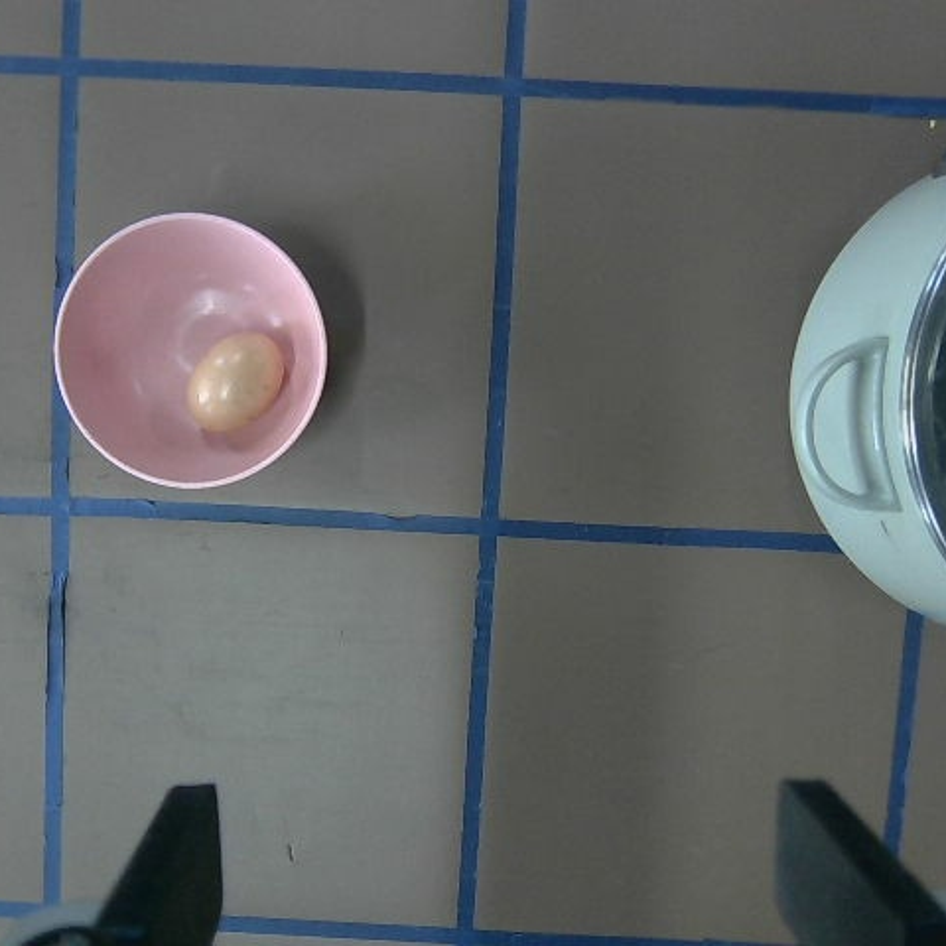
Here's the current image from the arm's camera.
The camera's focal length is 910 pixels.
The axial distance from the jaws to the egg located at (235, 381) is 31.7 centimetres.
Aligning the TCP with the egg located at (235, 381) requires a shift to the left.
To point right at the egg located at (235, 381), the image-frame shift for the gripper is up.
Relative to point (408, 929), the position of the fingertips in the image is higher.
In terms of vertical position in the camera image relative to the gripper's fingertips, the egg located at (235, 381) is further up.
